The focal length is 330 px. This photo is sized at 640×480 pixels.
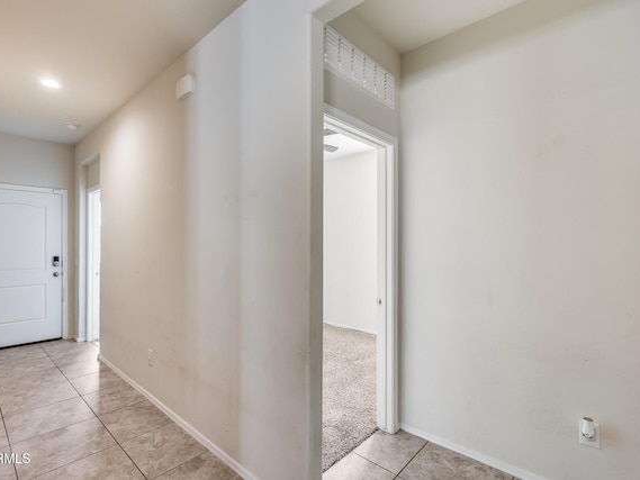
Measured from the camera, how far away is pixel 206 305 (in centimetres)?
215

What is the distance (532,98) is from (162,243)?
2.68 m

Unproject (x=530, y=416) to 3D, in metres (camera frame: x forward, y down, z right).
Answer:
(1.89, 0.99, 1.18)

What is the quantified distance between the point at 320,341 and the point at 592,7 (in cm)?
219

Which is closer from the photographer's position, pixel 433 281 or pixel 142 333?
pixel 433 281

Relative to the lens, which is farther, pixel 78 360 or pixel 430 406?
pixel 78 360

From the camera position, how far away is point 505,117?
200 cm

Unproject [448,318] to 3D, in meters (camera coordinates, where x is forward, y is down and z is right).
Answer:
(2.21, 0.52, 0.84)

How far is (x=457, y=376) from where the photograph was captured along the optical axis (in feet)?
7.11

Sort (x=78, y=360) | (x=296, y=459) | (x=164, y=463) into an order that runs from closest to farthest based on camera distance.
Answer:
(x=296, y=459), (x=164, y=463), (x=78, y=360)

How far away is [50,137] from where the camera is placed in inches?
165

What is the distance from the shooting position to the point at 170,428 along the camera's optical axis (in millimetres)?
2357

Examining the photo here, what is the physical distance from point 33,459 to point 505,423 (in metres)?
2.86

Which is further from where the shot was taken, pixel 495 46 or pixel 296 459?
pixel 495 46

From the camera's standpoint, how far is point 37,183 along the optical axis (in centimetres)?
426

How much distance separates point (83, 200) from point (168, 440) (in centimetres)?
350

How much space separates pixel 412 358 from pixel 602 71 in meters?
1.97

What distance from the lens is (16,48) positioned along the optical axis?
227 cm

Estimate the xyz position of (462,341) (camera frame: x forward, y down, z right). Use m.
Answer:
(2.15, 0.65, 0.91)

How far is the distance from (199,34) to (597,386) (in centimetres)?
308

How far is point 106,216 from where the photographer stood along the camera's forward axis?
3.47 m

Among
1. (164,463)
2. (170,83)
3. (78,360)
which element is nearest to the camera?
(164,463)

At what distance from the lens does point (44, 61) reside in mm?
2441
